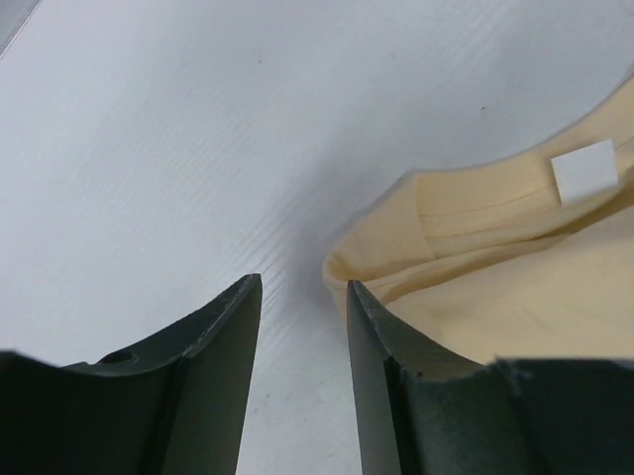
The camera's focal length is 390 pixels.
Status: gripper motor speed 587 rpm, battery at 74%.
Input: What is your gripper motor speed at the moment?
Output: 587 rpm
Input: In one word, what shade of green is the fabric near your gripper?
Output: Beige
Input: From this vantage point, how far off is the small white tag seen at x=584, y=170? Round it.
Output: Depth: 7 in.
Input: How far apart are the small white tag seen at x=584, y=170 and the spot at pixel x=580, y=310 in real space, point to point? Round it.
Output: ~3 in
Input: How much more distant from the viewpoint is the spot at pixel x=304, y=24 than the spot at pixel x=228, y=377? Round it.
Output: 4 in.
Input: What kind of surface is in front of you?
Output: A plain, pale grey-white surface
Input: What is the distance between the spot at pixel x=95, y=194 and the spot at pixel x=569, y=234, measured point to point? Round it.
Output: About 10 in apart.
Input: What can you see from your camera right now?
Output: I can see a piece of beige fabric with a small white tag on a pale surface, and my two dark gripper fingers.
